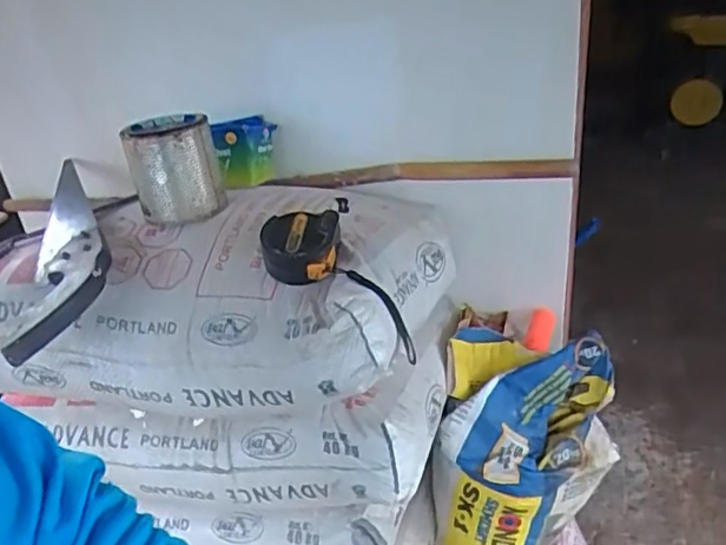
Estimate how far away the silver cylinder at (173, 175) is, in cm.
77.4
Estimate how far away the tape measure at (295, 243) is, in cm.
67.6
